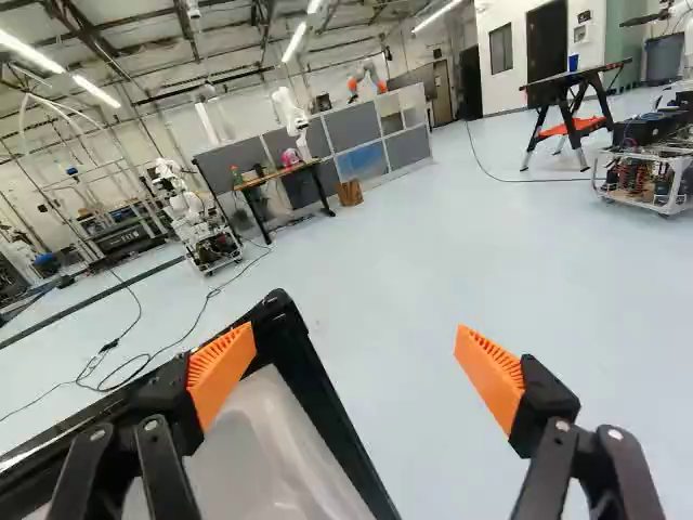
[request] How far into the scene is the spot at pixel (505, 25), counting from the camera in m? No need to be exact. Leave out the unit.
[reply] 6.0
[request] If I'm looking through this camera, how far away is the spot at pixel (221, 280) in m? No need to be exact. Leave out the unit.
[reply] 2.7
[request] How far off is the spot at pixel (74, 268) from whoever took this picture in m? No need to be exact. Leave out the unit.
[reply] 5.0
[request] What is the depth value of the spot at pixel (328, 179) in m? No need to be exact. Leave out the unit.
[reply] 3.8
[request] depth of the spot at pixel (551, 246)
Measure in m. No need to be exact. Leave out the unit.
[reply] 1.5
